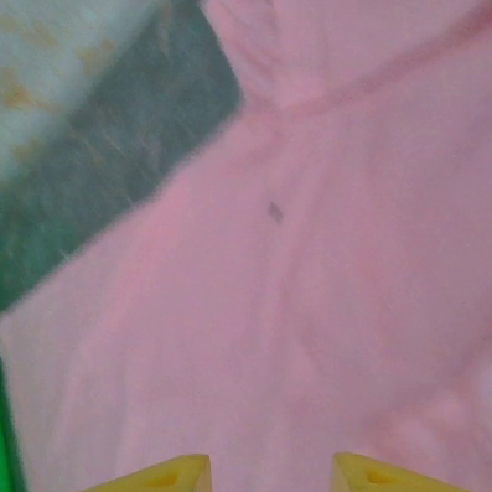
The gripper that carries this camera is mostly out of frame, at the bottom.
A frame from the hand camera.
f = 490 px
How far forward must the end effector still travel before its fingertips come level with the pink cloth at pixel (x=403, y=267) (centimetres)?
~11.5 centimetres
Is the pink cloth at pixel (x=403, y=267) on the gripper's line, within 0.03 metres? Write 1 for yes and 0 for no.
0
